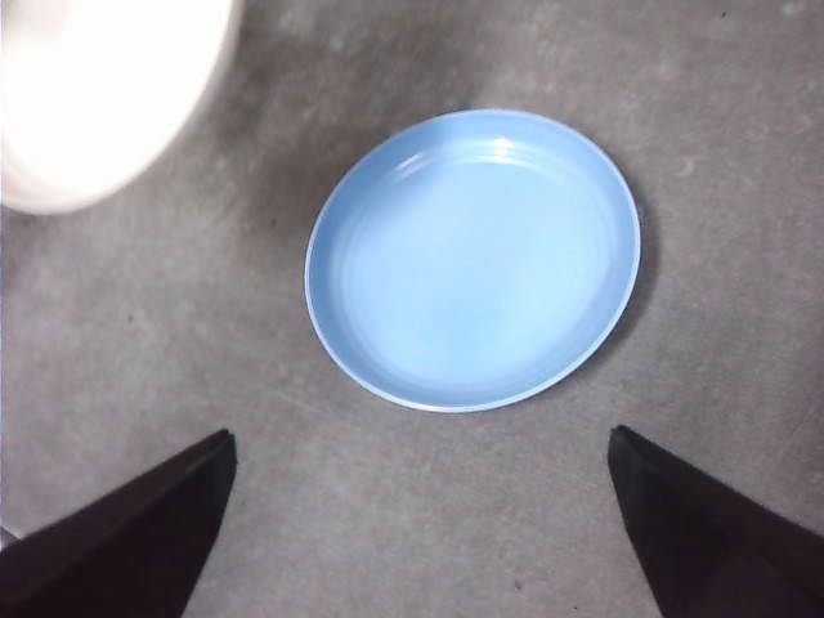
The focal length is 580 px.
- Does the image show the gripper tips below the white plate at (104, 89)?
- yes
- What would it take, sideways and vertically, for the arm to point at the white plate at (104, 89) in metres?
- left by 0.167 m, up by 0.068 m
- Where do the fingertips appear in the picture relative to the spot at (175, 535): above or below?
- above
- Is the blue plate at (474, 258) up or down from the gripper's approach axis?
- down
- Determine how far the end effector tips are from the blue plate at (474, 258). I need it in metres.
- ~0.248 m
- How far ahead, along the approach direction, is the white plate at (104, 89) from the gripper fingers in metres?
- ~0.223 m
